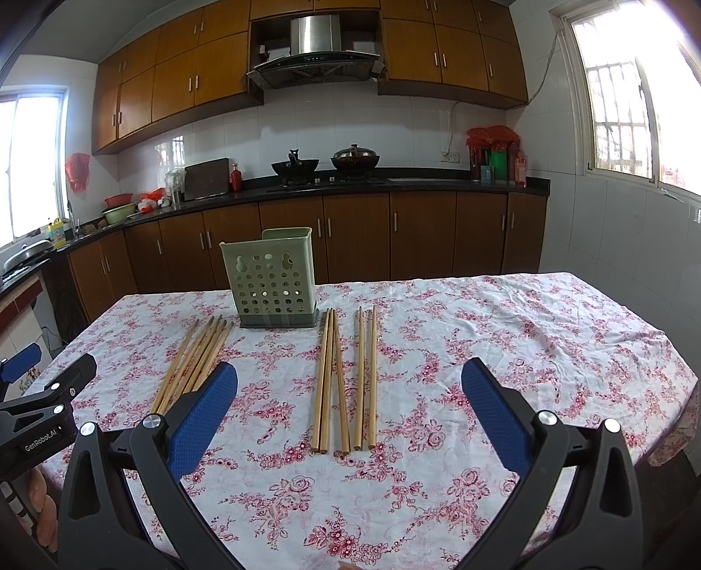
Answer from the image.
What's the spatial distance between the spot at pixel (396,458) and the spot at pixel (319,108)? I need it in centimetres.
211.6 centimetres.
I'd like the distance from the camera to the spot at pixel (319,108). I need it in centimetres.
170.3 centimetres.
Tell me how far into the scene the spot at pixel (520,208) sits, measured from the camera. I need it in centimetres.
147.3 centimetres.
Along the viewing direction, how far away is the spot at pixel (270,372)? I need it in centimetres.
31.1 centimetres.
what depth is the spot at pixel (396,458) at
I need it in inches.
7.9 inches.
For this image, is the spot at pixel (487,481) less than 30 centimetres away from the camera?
Yes.
